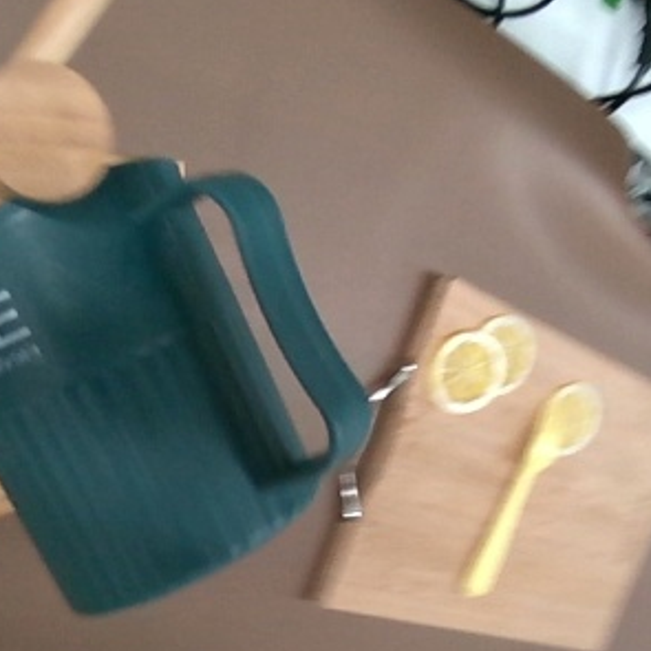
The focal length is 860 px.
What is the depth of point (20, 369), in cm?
19.1
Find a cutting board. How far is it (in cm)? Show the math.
Position in the image: (435, 475)
Edges: (456, 628), (572, 337)
Span in pixels = √((572 - 456)² + (628 - 337)²) = 313 px
Physical span ≈ 23.9 cm
Depth = focal length × physical span / span in pixels = 860 × 23.9 / 313 = 65.7 cm
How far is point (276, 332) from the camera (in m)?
0.195
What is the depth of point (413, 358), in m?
0.575
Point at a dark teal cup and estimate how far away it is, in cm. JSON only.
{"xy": [82, 327], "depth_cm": 19.1}
